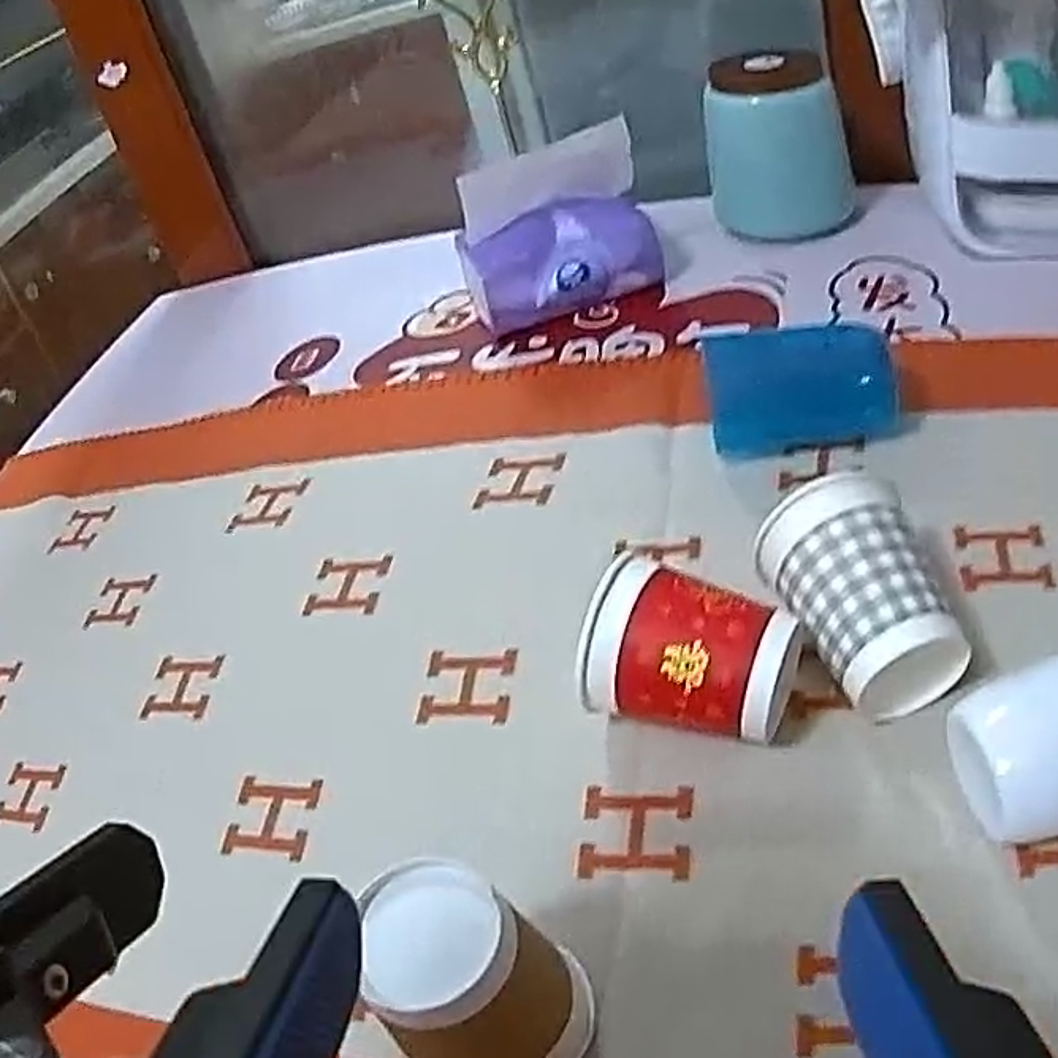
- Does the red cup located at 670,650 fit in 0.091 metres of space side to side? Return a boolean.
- true
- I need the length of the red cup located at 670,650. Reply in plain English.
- 0.084 metres or so.
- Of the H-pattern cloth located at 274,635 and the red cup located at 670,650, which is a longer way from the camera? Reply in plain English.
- Farther: the H-pattern cloth
